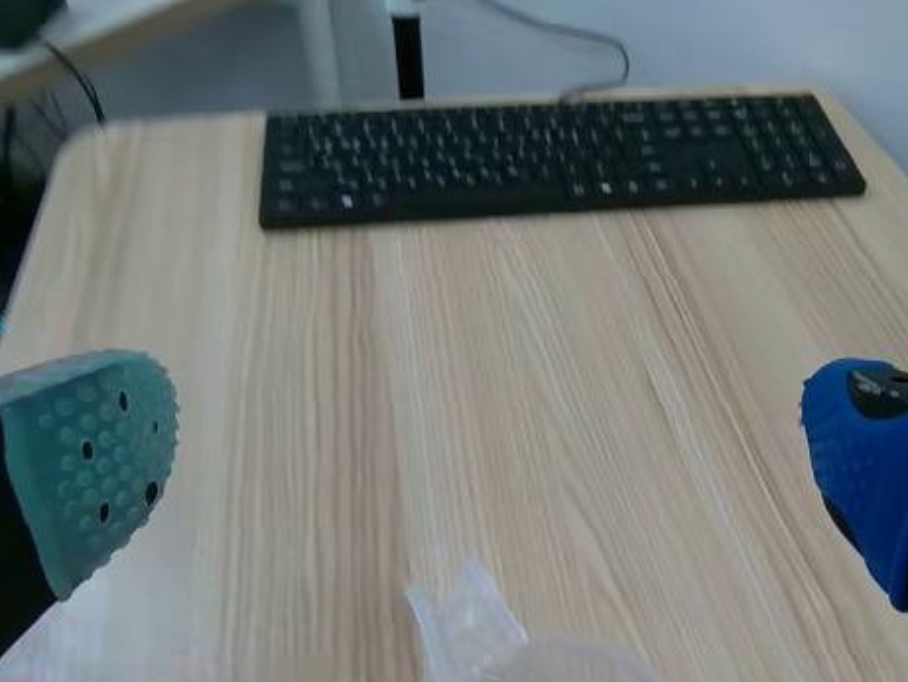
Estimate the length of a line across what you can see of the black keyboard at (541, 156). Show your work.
Actual span ≈ 41.2 cm
Opposite edges: (263, 172), (840, 139)
Span in pixels = √((840 − 263)² + (172 − 139)²) = 578 px
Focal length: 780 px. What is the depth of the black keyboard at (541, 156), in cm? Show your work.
Depth = focal length × actual span / span in pixels = 780 × 41.2 / 578 = 55.6 cm
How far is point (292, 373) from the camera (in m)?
0.411
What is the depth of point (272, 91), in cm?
91.3
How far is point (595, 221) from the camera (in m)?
0.515
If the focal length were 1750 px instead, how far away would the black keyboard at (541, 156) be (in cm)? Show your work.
Depth = focal length × actual span / span in pixels = 1750 × 41.2 / 578 = 124.7 cm
